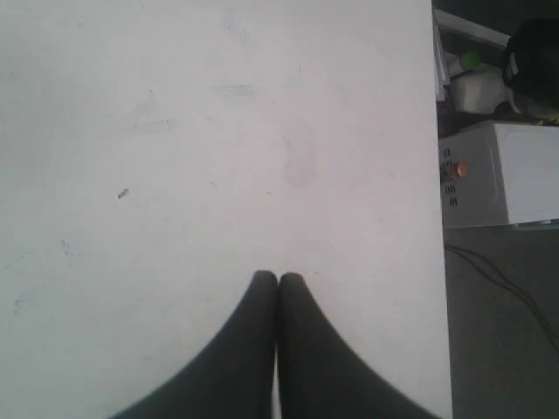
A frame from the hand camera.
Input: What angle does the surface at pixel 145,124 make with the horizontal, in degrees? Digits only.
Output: 0
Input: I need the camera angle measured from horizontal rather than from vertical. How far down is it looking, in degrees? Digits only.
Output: 62
